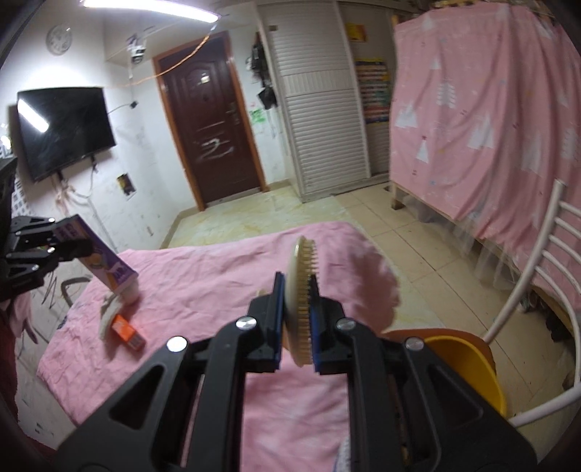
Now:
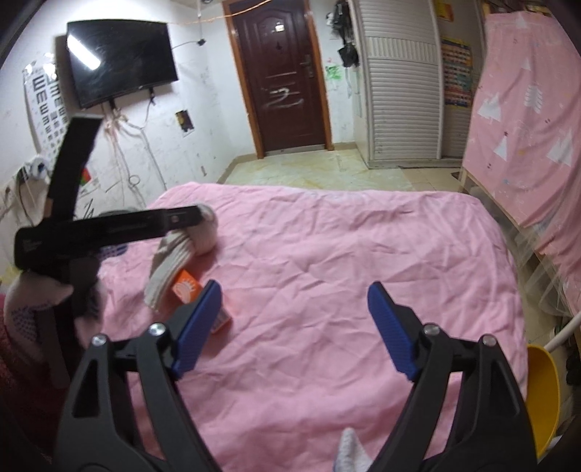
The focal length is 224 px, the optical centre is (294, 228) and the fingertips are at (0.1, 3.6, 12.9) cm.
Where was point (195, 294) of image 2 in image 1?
[124, 329]
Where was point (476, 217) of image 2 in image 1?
[323, 242]
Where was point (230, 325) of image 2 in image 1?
[145, 344]
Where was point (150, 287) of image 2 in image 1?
[100, 328]
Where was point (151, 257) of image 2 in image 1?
[100, 310]
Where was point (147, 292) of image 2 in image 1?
[99, 332]
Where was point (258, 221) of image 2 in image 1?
[164, 277]
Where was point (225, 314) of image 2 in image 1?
[142, 338]
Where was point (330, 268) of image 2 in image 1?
[200, 303]
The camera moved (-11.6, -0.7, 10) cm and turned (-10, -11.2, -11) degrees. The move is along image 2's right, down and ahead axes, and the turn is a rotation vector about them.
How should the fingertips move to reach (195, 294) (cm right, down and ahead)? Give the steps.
Same point in image 1: (124, 329)
Lens distortion: too large to triangulate
Depth ≈ 17.6 cm
Right of the camera ≈ -8.6 cm
Down from the camera ≈ 5.7 cm
From the fingertips = (right, down, depth) − fingertips = (-8.6, 5.7, 17.6) − (0.1, 3.6, 12.9) = (-8.7, 2.1, 4.7) cm
Is that point where the fingertips would close? no
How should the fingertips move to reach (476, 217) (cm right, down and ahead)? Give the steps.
Same point in image 1: (323, 242)
Lens distortion: too large to triangulate
Depth ≈ 20.2 cm
Right of the camera ≈ 21.8 cm
Down from the camera ≈ -1.4 cm
From the fingertips = (right, down, depth) − fingertips = (21.8, -1.4, 20.2) − (0.1, 3.6, 12.9) = (21.7, -5.0, 7.3) cm
Is that point where the fingertips would close? no
